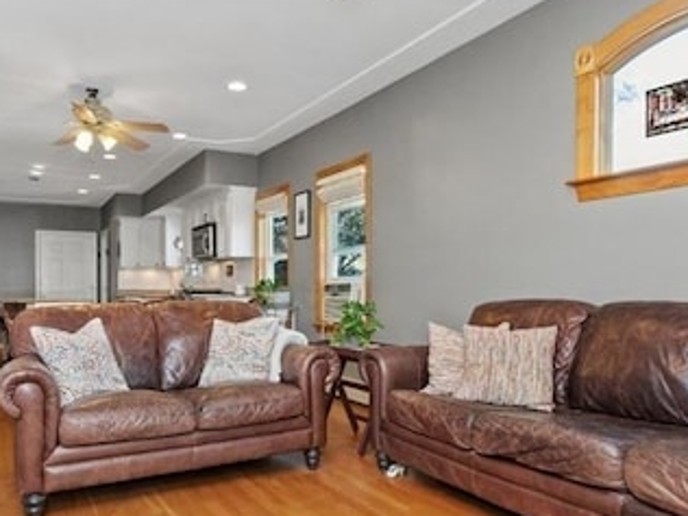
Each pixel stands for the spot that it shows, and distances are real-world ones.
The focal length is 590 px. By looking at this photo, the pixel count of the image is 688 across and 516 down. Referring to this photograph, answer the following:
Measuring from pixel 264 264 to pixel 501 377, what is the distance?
4168 mm

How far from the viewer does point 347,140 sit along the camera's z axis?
5347 millimetres

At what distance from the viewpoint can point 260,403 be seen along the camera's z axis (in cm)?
312

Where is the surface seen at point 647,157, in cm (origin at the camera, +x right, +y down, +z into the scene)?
(149, -49, 313)

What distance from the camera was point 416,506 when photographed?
279 centimetres

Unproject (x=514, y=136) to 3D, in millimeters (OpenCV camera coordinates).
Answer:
(1021, -731, 3770)

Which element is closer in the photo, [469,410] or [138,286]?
[469,410]

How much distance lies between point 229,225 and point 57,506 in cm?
448

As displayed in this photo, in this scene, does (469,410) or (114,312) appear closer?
(469,410)

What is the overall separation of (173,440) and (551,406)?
1.84m

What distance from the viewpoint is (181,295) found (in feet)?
24.2

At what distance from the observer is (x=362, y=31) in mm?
3896

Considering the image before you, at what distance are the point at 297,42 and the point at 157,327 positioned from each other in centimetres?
209

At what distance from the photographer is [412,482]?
313 cm

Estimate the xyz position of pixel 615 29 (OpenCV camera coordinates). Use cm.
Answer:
(136, -115, 324)

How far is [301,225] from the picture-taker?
598cm

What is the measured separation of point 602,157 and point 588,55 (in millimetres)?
551

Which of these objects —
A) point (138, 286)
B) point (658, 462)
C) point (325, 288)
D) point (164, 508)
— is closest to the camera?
point (658, 462)

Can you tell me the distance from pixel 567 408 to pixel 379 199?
2.46 metres

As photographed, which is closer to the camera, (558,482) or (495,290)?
(558,482)

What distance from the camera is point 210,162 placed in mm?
6631

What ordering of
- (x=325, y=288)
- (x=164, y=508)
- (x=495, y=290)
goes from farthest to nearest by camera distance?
(x=325, y=288) → (x=495, y=290) → (x=164, y=508)

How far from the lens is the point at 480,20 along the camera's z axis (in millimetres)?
3796
